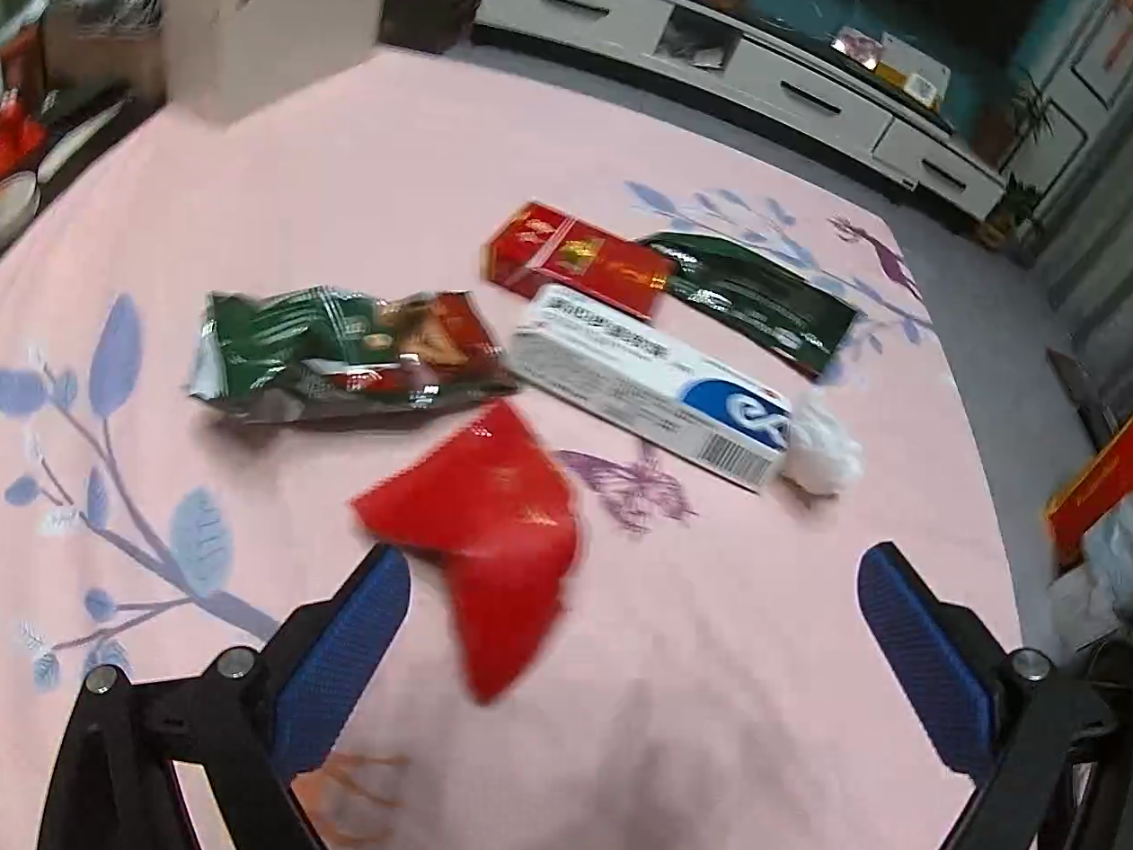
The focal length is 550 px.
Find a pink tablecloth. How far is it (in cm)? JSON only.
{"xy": [294, 193], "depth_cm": 26.8}
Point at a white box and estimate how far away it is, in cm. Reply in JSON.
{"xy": [265, 23], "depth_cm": 26.2}
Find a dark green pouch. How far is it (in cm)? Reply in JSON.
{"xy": [760, 297], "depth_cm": 31.0}
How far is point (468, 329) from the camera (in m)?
0.239
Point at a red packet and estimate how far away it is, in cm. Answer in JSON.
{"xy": [572, 255], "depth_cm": 27.8}
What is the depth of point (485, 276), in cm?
27.8
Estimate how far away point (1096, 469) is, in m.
0.896
